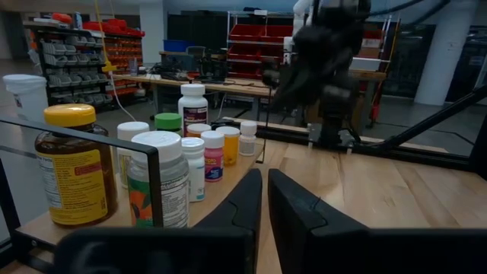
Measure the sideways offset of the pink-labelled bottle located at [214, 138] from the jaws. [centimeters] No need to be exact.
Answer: 6 centimetres left.
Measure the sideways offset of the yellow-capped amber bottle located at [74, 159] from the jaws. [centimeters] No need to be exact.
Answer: 19 centimetres left.
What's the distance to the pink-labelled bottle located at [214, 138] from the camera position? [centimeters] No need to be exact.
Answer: Roughly 39 centimetres.
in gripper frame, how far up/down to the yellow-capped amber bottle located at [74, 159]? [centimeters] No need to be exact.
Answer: 5 centimetres down.
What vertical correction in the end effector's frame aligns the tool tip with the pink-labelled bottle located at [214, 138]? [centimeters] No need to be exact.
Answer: 8 centimetres down.
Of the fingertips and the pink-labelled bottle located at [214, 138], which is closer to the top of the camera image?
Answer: The pink-labelled bottle located at [214, 138].
